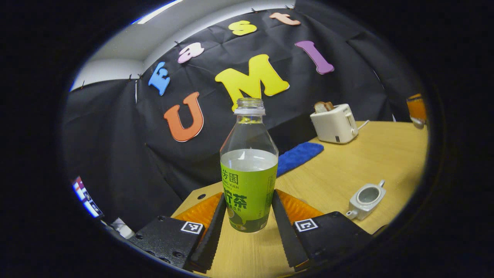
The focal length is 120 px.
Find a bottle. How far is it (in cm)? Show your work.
Position in the image: (249, 150)
Opposite edges: (220, 165), (277, 165)
Size in the image = 277 − 220 = 57 px
Real size ≈ 5.2 cm
Distance from the camera = focal length × real size / size in the image = 120 × 5.2 / 57 = 10.9 cm
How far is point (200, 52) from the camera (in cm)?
58.2
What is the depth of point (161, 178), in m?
0.652
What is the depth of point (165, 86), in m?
0.689
